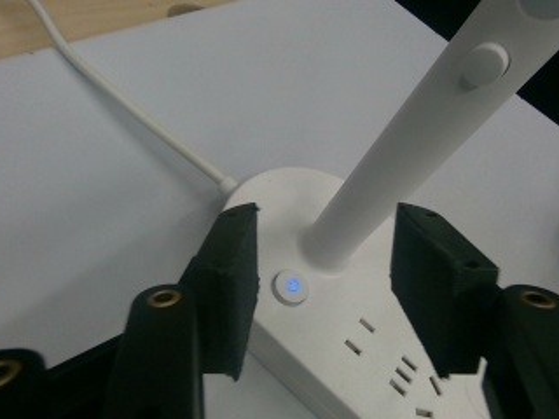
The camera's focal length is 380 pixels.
Question: Locate a round power button and estimate the distance from the camera (inches). Not visible? Then just say "missing".
Answer: 290,285, 6.3 in

Question: Is there a lamp stem in view?
Answer: yes

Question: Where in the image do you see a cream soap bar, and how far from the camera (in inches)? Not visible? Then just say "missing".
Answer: missing

Question: How far is it from the spot at pixel 287,109 over to the spot at pixel 110,198 (inches)? Number only.
Answer: 5.5

